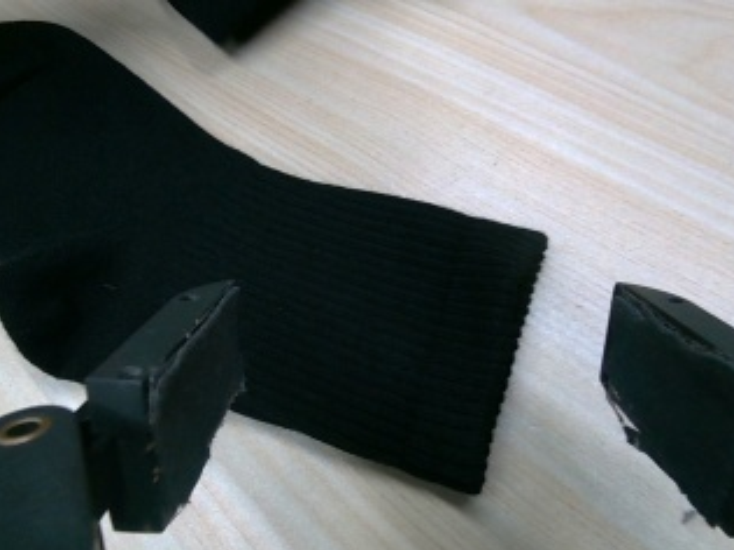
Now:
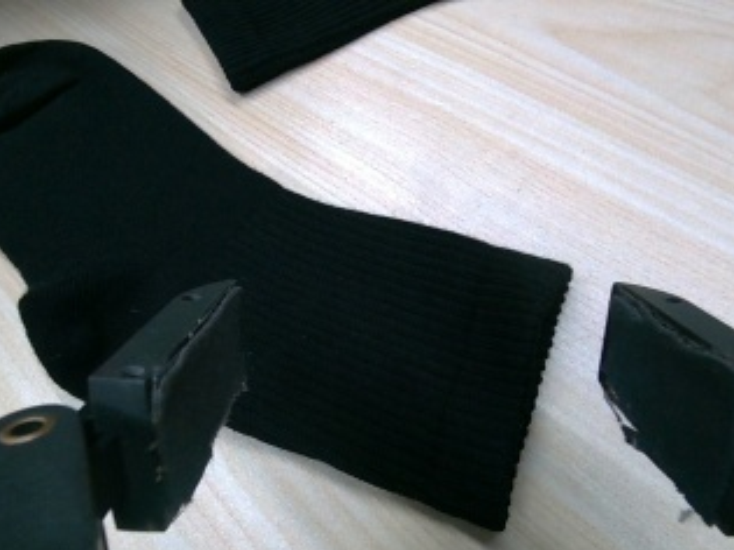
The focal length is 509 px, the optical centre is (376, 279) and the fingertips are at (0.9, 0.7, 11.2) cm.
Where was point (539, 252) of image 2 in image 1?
[515, 222]
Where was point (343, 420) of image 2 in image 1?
[320, 390]
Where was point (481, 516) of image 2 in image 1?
[457, 480]
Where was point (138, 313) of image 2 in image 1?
[112, 289]
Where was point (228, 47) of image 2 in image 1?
[206, 11]
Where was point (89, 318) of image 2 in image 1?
[61, 292]
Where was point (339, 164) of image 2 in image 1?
[315, 140]
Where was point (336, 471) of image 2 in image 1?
[313, 441]
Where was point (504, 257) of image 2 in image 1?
[480, 227]
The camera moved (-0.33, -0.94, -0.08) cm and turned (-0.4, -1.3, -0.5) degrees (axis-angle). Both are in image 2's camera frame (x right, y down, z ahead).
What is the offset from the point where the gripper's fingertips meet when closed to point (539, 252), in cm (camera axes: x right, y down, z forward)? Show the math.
Same point in image 1: (515, 222)
Lens distortion: small
Corrected for the turn = (515, 222) rotated by (0.4, 1.3, 0.5) degrees = (528, 219)
Parallax in y = 219 - 252 = -33 px
Pixels from centre = 219 - 279 = -60 px
Depth = (focal length * move down - pixels from centre * move ahead) / parallax = (509 * (-0.94) - (-60) * (-0.08)) / (-33) = (-478.46 - 4.8) / (-33) = -483.26 / (-33) = 14.6 cm
Right of the camera = (x - centre x) * depth / focal length = (539 - 376) * 14.6 / 509 = 4.7 cm
Down from the camera = (y - centre y) * depth / focal length = (252 - 279) * 14.6 / 509 = -0.8 cm
Offset = (right, down, depth) - fingertips = (4.7, -0.8, 14.6) - (0.9, 0.7, 11.2) = (3.8, -1.5, 3.4) cm
Is that point where the fingertips would close? no
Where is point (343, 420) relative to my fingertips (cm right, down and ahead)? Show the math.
Same point in image 1: (320, 390)
Lens distortion: small
Corrected for the turn = (320, 390) rotated by (0.4, 1.3, 0.5) degrees = (331, 386)
Parallax in y = 386 - 420 = -34 px
Pixels from centre = 386 - 279 = 107 px
Depth = (focal length * move down - pixels from centre * move ahead) / parallax = (509 * (-0.94) - 107 * (-0.08)) / (-34) = (-478.46 - (-8.56)) / (-34) = -469.9 / (-34) = 13.8 cm
Right of the camera = (x - centre x) * depth / focal length = (343 - 376) * 13.8 / 509 = -0.9 cm
Down from the camera = (y - centre y) * depth / focal length = (420 - 279) * 13.8 / 509 = 3.8 cm
Offset = (right, down, depth) - fingertips = (-0.9, 3.8, 13.8) - (0.9, 0.7, 11.2) = (-1.8, 3.1, 2.6) cm
Is that point where the fingertips would close? no
